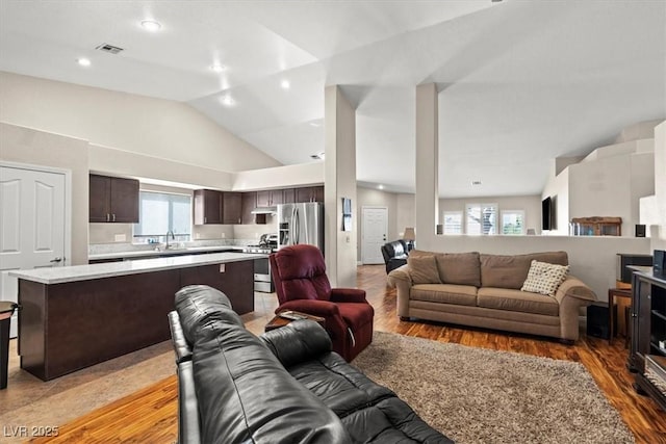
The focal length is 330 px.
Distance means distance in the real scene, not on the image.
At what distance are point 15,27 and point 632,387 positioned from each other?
21.2 ft

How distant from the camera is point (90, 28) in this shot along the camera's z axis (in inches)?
136

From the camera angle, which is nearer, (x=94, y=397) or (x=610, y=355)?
(x=94, y=397)

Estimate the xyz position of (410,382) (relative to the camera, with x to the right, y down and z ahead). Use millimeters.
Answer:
(618, 1278, 2607)

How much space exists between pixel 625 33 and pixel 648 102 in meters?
2.13

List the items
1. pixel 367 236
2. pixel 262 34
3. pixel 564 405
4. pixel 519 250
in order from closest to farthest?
pixel 564 405 < pixel 262 34 < pixel 519 250 < pixel 367 236

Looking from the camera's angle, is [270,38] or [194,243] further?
[194,243]

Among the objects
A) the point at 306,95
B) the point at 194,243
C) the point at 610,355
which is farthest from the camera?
the point at 194,243

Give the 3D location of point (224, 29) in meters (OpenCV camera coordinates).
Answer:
(-1.21, -2.14, 3.64)

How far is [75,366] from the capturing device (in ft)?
9.34

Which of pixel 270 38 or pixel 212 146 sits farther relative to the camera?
pixel 212 146

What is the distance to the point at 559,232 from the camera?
7.31m

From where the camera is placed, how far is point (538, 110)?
5445 mm

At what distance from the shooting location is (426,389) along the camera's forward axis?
2.49 metres

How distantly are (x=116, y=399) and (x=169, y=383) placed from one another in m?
0.36

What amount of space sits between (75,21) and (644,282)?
225 inches

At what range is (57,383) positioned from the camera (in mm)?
2639

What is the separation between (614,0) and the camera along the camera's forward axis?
325cm

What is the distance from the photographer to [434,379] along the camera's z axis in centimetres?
266

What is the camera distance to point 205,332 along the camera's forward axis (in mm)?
1182

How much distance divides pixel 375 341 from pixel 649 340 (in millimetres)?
2255

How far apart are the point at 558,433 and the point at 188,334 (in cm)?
221

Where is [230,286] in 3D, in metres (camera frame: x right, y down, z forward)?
(-1.41, 0.88, 4.48)
